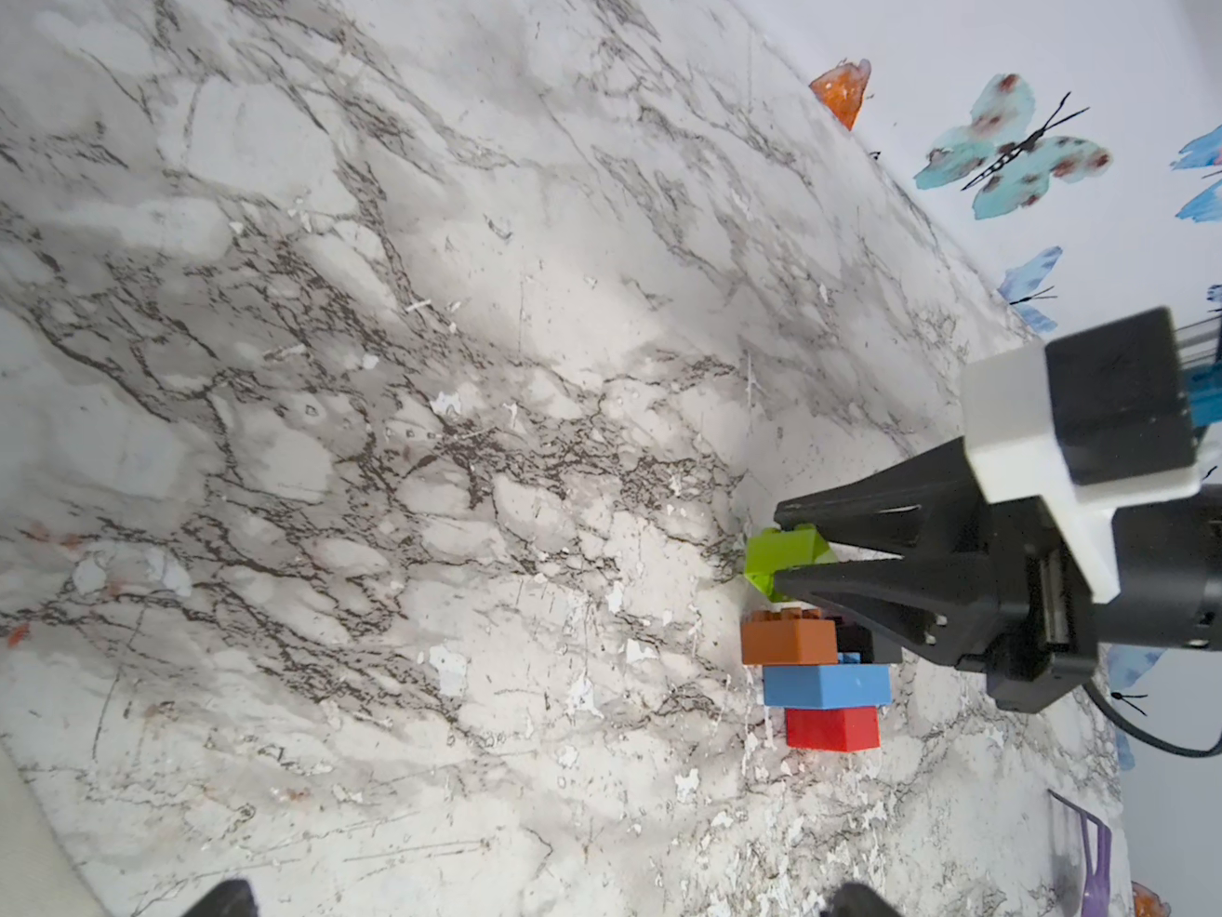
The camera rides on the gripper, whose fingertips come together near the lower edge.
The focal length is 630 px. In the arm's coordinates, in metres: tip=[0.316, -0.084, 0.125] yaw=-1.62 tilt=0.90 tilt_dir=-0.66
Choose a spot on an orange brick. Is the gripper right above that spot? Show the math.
Orange brick: at (787, 638)
Going straight down, the gripper lands at: (310, 809)
Offset right in the image ≈ 0.200 m
Offset up in the image ≈ 0.056 m
Image right, in the arm's axes = (cos(yaw), sin(yaw)) = (cos(-1.62), sin(-1.62)) = (-0.049, -0.999)
Image up, in the arm's axes = (-sin(yaw), cos(yaw)) = (0.999, -0.049)
Move = offset right · image right + offset up · image up = 0.200 · (-0.049, -0.999) + 0.056 · (0.999, -0.049) = (0.046, -0.203) m
Goal = tip + move = (0.316, -0.084) + (0.046, -0.203) = (0.362, -0.287) m
Distance to move = √(0.046² + (-0.203)²) = 0.208 m
Lined up (within 0.02 m)? 0.208 ≥ 0.02, so no
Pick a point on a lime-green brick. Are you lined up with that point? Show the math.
Lime-green brick: at (787, 554)
Going straight down, the gripper lands at: (310, 809)
Offset right in the image ≈ 0.173 m
Offset up in the image ≈ 0.085 m
Image right, in the arm's axes = (cos(yaw), sin(yaw)) = (cos(-1.62), sin(-1.62)) = (-0.049, -0.999)
Image up, in the arm's axes = (-sin(yaw), cos(yaw)) = (0.999, -0.049)
Move = offset right · image right + offset up · image up = 0.173 · (-0.049, -0.999) + 0.085 · (0.999, -0.049) = (0.076, -0.177) m
Goal = tip + move = (0.316, -0.084) + (0.076, -0.177) = (0.392, -0.261) m
Distance to move = √(0.076² + (-0.177)²) = 0.193 m
Lined up (within 0.02 m)? 0.193 ≥ 0.02, so no
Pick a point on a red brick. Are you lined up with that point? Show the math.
Red brick: at (831, 728)
Going straight down, the gripper lands at: (310, 809)
Offset right in the image ≈ 0.235 m
Offset up in the image ≈ 0.018 m
Image right, in the arm's axes = (cos(yaw), sin(yaw)) = (cos(-1.62), sin(-1.62)) = (-0.049, -0.999)
Image up, in the arm's axes = (-sin(yaw), cos(yaw)) = (0.999, -0.049)
Move = offset right · image right + offset up · image up = 0.235 · (-0.049, -0.999) + 0.018 · (0.999, -0.049) = (0.006, -0.236) m
Goal = tip + move = (0.316, -0.084) + (0.006, -0.236) = (0.322, -0.320) m
Distance to move = √(0.006² + (-0.236)²) = 0.236 m
Lined up (within 0.02 m)? 0.236 ≥ 0.02, so no
